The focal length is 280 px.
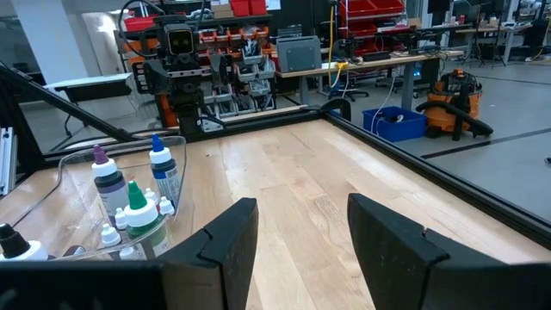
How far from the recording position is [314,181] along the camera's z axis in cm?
47.4

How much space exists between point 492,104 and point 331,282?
4.339 m

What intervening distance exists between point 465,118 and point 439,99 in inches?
12.42

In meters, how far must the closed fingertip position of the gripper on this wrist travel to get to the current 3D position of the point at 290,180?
0.378

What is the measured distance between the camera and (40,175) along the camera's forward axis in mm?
633

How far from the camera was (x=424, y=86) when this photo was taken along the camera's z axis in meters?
3.583

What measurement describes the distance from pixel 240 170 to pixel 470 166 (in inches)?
92.23

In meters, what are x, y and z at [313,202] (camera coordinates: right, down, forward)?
(0.054, 0.068, 0.413)

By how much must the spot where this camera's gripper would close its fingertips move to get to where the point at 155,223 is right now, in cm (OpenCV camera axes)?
(-13.0, 4.6, 16.0)

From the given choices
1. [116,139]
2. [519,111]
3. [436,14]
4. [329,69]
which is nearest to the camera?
[116,139]

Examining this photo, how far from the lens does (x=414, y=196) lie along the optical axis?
15.68 inches

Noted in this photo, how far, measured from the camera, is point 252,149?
642 millimetres

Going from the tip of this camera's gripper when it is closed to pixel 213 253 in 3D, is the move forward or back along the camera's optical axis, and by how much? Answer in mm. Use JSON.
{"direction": "back", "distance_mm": 49}

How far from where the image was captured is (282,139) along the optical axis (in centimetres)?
68.9

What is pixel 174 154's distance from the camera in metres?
0.623

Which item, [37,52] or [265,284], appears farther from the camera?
[37,52]

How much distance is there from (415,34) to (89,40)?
4837 millimetres

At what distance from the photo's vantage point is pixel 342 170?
0.500 meters

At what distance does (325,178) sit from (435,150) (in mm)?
2503

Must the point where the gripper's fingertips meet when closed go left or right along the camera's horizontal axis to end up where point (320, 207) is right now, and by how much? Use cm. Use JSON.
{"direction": "right", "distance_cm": 5.2}

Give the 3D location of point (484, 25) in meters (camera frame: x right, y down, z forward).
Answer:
(3.298, -2.097, 4.365)

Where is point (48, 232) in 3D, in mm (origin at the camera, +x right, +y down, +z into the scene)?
(-342, 114, 410)

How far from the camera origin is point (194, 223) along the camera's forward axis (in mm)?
396

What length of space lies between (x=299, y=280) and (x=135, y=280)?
27.6cm

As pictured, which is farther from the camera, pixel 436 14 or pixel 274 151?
pixel 436 14

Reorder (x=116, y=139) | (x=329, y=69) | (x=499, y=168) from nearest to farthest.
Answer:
1. (x=116, y=139)
2. (x=499, y=168)
3. (x=329, y=69)

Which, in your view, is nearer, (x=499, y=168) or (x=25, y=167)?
(x=25, y=167)
